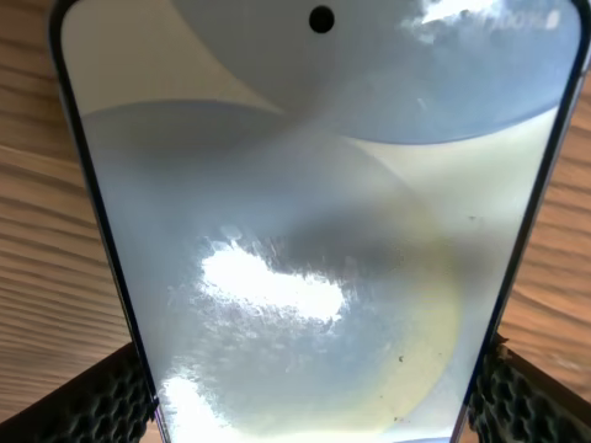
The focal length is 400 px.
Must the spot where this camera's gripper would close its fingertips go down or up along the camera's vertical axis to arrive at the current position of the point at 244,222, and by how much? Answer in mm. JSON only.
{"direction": "up", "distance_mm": 34}

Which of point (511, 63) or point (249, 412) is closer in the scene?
point (511, 63)

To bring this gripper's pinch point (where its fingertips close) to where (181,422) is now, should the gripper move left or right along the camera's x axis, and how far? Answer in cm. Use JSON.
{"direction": "left", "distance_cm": 2.6}

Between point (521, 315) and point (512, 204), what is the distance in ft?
0.307

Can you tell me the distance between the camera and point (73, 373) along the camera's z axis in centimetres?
14.0

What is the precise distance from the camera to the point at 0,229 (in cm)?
10.7

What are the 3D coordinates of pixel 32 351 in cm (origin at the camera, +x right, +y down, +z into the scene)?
(-8.8, 4.4, 13.3)

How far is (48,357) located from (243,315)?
3.91 inches

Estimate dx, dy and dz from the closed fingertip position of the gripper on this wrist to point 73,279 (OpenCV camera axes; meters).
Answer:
(-0.065, -0.017, 0.023)

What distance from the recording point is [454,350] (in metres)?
0.080

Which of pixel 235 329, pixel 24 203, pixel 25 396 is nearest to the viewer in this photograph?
pixel 235 329

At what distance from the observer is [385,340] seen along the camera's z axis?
0.257 ft

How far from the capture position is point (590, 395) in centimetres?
16.9

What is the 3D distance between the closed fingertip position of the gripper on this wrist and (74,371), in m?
0.091

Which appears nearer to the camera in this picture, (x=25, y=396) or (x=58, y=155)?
(x=58, y=155)

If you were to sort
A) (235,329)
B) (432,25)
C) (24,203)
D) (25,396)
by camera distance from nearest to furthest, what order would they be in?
(432,25) → (235,329) → (24,203) → (25,396)

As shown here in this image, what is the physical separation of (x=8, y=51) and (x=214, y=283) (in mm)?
67

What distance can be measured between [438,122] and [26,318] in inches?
5.22

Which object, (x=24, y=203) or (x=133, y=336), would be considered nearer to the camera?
(x=133, y=336)

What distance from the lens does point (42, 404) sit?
0.208 ft

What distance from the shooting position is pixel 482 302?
7.5 cm

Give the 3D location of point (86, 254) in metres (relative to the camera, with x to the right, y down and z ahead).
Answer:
(-0.059, 0.009, 0.113)

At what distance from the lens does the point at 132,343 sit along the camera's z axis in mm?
87

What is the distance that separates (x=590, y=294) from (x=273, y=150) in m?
0.134

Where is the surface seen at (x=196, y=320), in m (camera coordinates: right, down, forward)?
(-0.019, 0.019, 0.076)

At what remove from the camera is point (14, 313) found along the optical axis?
12.4 cm

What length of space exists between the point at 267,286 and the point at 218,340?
17 millimetres
